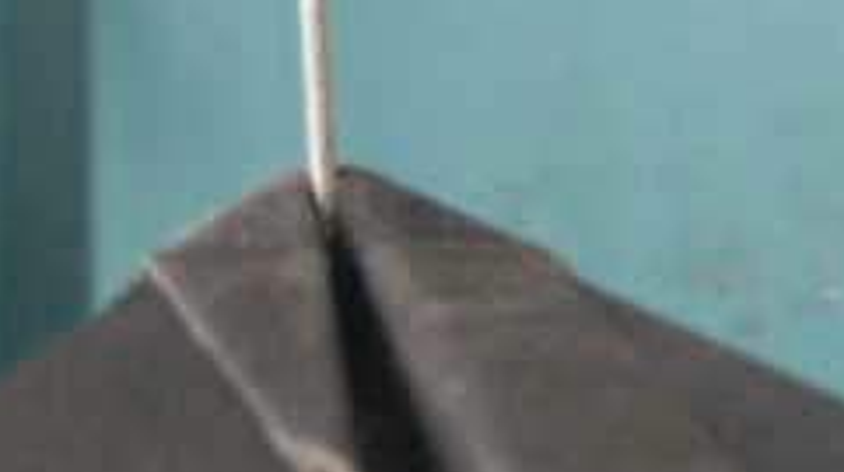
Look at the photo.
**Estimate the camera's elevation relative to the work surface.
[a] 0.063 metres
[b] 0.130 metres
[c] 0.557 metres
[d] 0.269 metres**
[d] 0.269 metres

